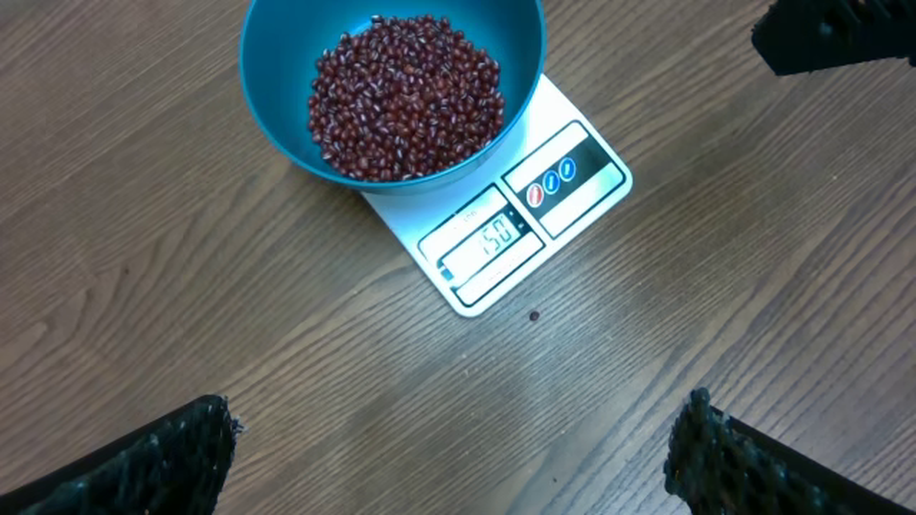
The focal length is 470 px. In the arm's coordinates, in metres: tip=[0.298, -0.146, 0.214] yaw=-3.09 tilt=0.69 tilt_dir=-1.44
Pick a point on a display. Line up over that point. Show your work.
Display: pixel (497, 235)
Where the gripper would land: (478, 384)
Offset right in the image ≈ 0.012 m
Offset up in the image ≈ 0.097 m
Image right, in the arm's axes = (cos(yaw), sin(yaw)) = (cos(-3.09), sin(-3.09)) = (-0.999, -0.052)
Image up, in the arm's axes = (-sin(yaw), cos(yaw)) = (0.052, -0.999)
Move = offset right * image right + offset up * image up = 0.012 * (-0.999, -0.052) + 0.097 * (0.052, -0.999) = (-0.007, -0.098) m
Goal = tip + move = (0.298, -0.146) + (-0.007, -0.098) = (0.291, -0.244) m
Distance to move = sqrt((-0.007)^2 + (-0.098)^2) = 0.098 m
Already lined up (within 0.02 m)? 0.098 >= 0.02, so no
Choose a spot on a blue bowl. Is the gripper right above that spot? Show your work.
Blue bowl: pixel (294, 27)
Where the gripper would land: (478, 384)
Offset right in the image ≈ -0.114 m
Offset up in the image ≈ 0.216 m
Image right, in the arm's axes = (cos(yaw), sin(yaw)) = (cos(-3.09), sin(-3.09)) = (-0.999, -0.052)
Image up, in the arm's axes = (-sin(yaw), cos(yaw)) = (0.052, -0.999)
Move = offset right * image right + offset up * image up = -0.114 * (-0.999, -0.052) + 0.216 * (0.052, -0.999) = (0.125, -0.210) m
Goal = tip + move = (0.298, -0.146) + (0.125, -0.210) = (0.423, -0.356) m
Distance to move = sqrt(0.125^2 + (-0.210)^2) = 0.244 m
Lined up (within 0.02 m)? 0.244 >= 0.02, so no
